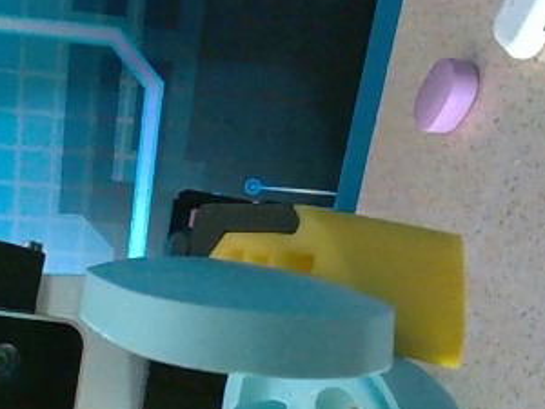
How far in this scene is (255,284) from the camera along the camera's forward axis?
0.103 meters

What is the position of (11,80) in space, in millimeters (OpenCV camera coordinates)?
(-254, -120, 681)

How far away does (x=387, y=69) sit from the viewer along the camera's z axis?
0.721m

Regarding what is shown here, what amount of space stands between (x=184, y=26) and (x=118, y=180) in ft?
0.556

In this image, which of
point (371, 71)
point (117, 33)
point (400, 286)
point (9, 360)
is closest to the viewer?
point (400, 286)

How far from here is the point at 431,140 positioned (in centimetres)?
61.0

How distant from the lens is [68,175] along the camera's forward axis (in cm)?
72.4

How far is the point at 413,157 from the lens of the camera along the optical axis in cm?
63.7

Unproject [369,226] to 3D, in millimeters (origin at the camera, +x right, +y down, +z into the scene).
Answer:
(18, 4, 134)

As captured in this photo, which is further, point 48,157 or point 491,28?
point 48,157

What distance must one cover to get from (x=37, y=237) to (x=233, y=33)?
292 millimetres

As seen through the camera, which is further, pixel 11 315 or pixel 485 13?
pixel 485 13

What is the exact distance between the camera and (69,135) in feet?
2.337

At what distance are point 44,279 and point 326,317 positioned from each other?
12.1 centimetres

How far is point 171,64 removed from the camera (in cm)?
72.0

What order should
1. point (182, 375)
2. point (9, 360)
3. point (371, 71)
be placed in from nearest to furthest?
point (9, 360) → point (182, 375) → point (371, 71)

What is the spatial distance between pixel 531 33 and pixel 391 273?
15.65 inches

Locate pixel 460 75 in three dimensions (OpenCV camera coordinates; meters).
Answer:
(0.136, -0.093, 0.548)

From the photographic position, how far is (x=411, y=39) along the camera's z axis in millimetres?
658

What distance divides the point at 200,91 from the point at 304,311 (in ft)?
2.187

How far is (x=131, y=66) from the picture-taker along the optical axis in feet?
2.326

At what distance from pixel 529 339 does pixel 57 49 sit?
0.491 meters
